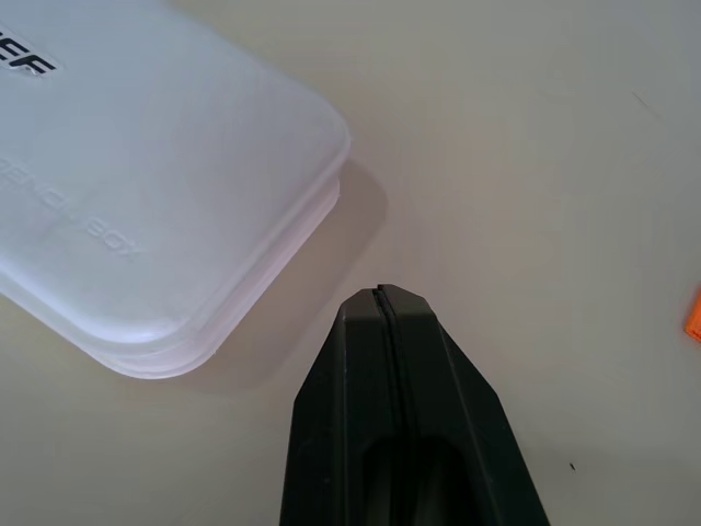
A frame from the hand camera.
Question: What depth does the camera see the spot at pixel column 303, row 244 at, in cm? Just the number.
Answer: 12.5

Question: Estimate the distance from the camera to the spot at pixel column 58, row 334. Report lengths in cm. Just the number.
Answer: 10.2

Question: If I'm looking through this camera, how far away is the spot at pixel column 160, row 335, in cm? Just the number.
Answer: 8.6

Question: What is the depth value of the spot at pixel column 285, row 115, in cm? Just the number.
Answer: 11.5

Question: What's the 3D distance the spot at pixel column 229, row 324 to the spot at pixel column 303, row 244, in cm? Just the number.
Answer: 3.5

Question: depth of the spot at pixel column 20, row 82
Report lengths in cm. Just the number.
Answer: 10.9

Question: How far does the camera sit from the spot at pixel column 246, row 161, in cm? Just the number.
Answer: 10.6

